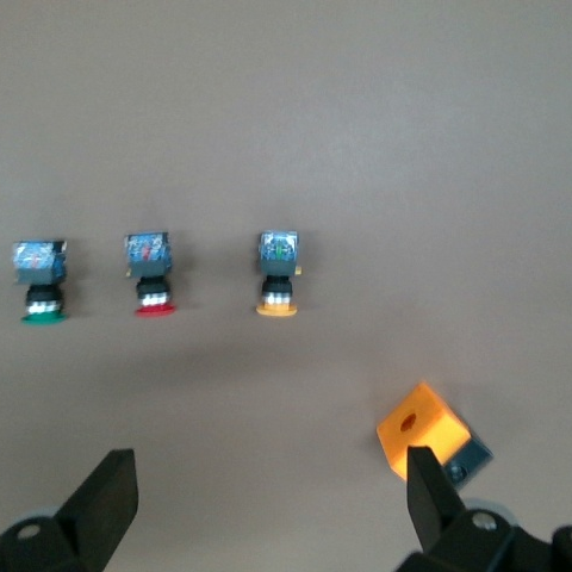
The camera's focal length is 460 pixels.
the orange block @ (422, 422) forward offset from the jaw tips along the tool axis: 25 centimeters.
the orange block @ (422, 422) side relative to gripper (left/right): Right.
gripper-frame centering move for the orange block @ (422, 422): 12 centimeters to the right / 9 centimeters down.
